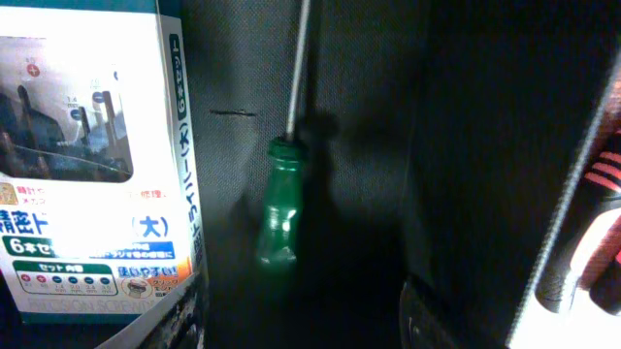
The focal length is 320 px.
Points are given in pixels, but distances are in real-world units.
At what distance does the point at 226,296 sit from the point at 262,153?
75 mm

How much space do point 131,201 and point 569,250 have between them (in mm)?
184

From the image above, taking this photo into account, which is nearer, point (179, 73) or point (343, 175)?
point (179, 73)

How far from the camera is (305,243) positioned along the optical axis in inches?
5.81

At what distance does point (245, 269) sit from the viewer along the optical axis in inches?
5.93

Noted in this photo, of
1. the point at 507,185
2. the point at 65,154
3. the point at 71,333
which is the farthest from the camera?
the point at 71,333

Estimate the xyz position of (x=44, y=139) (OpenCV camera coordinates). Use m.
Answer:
(-0.089, -0.012, 0.106)

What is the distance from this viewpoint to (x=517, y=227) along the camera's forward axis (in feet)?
0.203

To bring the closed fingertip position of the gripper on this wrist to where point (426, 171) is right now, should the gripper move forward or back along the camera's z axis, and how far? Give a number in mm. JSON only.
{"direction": "forward", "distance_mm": 21}

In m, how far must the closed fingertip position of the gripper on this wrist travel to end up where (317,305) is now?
0.065

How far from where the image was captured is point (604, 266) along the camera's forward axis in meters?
0.156

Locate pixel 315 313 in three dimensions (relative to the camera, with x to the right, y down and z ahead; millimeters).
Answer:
(4, 67, 149)

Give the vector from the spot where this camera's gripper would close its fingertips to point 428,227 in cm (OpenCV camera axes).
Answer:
(4.3, -1.6, 1.7)

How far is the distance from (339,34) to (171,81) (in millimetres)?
62

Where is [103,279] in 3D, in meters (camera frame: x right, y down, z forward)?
(-0.084, 0.044, 0.128)

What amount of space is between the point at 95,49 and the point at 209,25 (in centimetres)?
3.8

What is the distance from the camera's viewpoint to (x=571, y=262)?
0.140 m

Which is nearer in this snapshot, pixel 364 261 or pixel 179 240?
pixel 179 240

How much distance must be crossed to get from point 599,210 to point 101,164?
0.195 meters

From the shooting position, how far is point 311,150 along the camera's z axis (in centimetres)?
13.2

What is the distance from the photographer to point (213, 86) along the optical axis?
0.399 ft

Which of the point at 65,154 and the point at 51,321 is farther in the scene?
the point at 51,321

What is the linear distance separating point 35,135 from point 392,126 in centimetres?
12.9

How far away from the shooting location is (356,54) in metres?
0.118

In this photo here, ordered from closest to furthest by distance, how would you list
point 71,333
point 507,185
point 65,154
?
point 507,185 < point 65,154 < point 71,333

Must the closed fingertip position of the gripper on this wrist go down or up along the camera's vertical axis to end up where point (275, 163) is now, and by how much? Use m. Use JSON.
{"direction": "up", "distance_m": 0.039}

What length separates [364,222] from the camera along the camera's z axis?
0.477 feet
